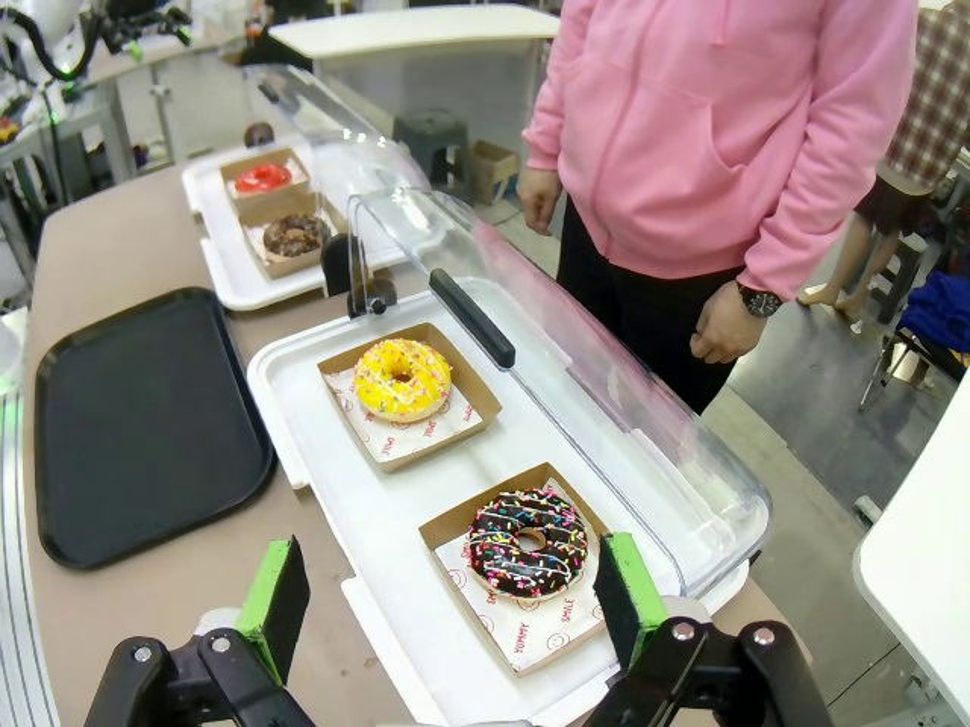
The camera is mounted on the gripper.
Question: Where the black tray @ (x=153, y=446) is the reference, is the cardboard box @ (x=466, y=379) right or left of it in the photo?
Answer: right

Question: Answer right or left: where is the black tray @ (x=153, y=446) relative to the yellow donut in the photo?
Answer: left

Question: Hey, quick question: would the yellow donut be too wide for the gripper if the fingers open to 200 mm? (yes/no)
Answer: no

